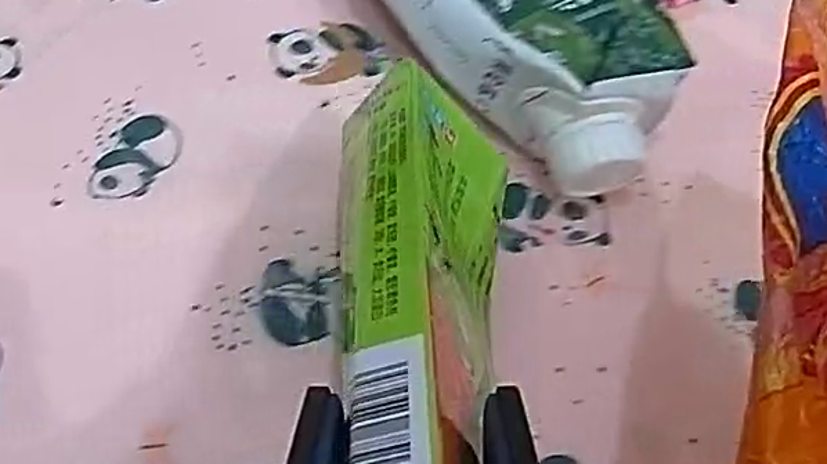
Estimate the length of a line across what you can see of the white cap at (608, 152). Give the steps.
Actual size ≈ 2.8 cm
Endpoints: (546, 162), (644, 147)
Size in pixels = √((644 − 546)² + (162 − 147)²) = 99 px
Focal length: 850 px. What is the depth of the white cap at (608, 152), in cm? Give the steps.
Distance = focal length × actual size / size in pixels = 850 × 2.8 / 99 = 24.0 cm
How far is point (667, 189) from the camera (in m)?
0.252
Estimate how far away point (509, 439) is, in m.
0.102
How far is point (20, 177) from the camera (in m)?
0.222
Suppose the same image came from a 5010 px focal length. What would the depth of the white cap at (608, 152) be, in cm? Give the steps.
Distance = focal length × actual size / size in pixels = 5010 × 2.8 / 99 = 141.7 cm
